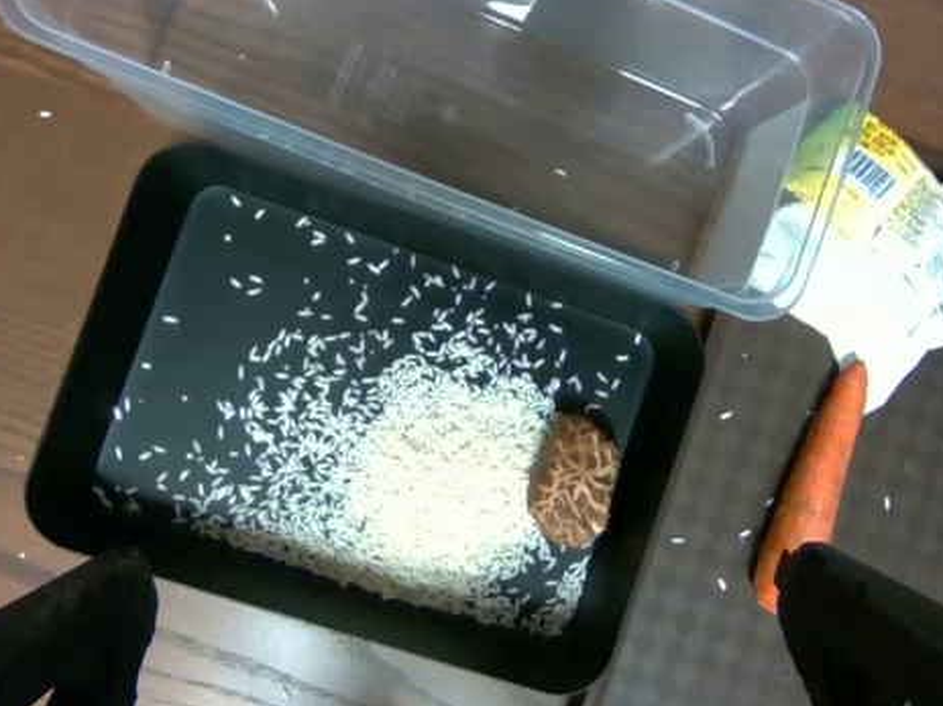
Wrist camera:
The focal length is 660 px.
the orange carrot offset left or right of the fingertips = 6.8 inches right
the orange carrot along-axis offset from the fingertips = 7.6 inches
